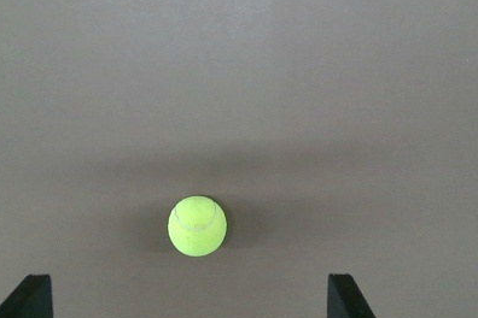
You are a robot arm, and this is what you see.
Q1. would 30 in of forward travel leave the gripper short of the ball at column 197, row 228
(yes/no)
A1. no

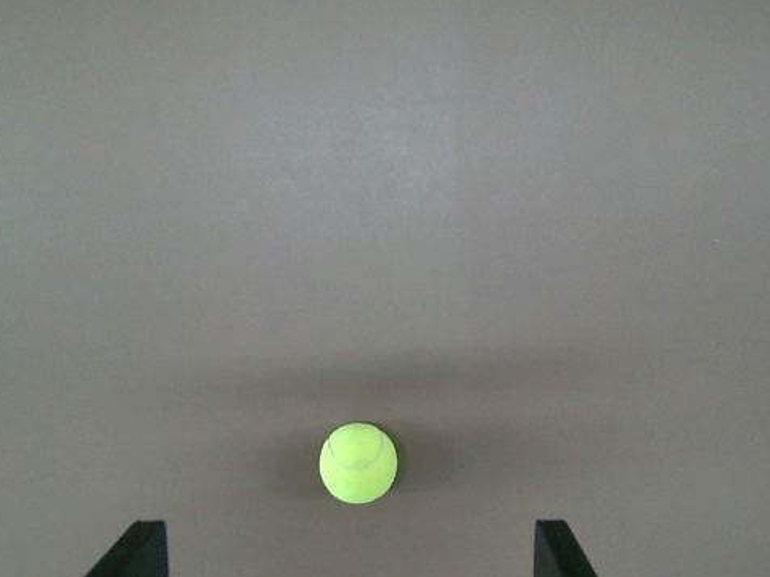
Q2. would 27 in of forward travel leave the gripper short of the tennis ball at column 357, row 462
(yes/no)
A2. no

